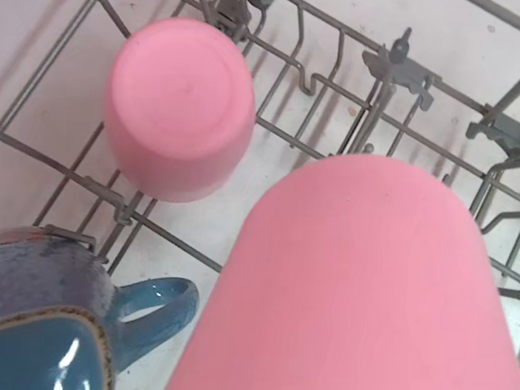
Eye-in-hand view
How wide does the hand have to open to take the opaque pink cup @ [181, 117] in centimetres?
6.2
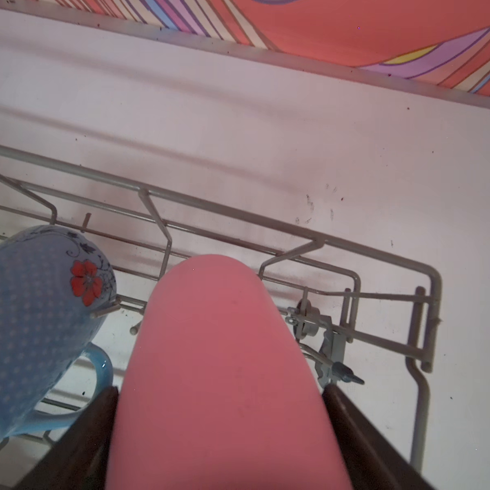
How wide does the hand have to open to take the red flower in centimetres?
2.0
